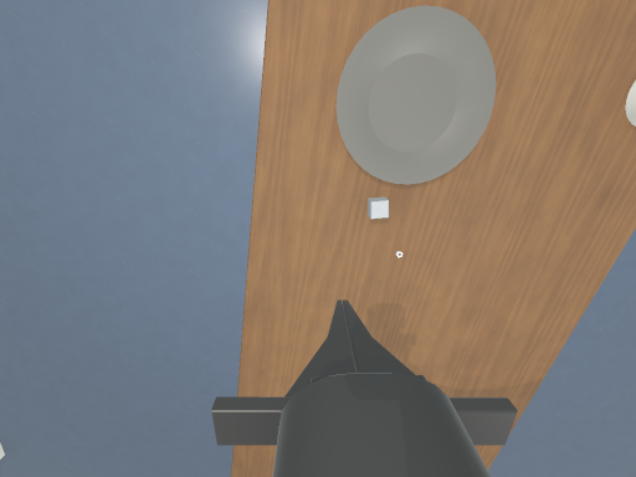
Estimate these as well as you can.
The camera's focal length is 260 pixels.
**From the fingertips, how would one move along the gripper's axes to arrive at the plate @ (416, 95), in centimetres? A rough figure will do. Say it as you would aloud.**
right twelve centimetres, then up sixteen centimetres, then forward twenty-six centimetres

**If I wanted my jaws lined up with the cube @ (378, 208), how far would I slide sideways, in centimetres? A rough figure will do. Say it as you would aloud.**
right eight centimetres

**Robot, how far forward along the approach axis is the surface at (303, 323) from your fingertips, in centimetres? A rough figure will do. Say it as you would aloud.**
twenty-six centimetres

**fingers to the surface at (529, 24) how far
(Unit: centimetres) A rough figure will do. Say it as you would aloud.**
forty-four centimetres

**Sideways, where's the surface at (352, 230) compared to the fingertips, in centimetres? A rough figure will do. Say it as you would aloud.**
right four centimetres

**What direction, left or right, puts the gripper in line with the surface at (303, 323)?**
left

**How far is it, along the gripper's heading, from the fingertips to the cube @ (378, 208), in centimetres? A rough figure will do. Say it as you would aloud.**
twenty-three centimetres

